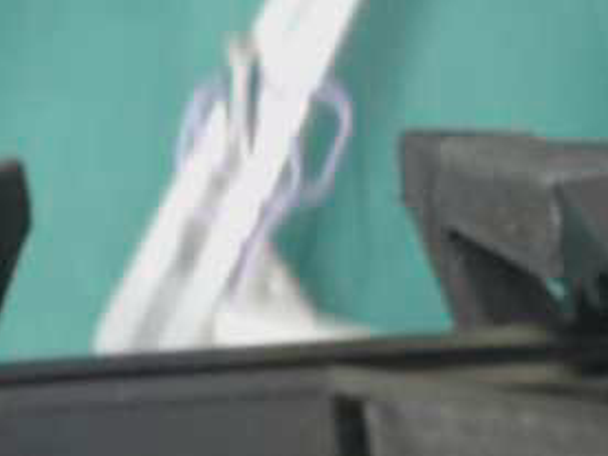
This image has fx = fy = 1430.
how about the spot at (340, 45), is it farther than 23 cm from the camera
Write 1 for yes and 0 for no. 1
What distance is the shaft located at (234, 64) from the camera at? The depth is 46.8 cm.
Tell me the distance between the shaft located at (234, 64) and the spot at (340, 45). My estimate is 3.9 cm.
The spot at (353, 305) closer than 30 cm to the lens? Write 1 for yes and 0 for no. 0
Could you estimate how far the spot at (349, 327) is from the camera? 42.5 cm.
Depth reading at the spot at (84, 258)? Approximately 43.2 cm.
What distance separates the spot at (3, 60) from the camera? Maybe 47.3 cm.
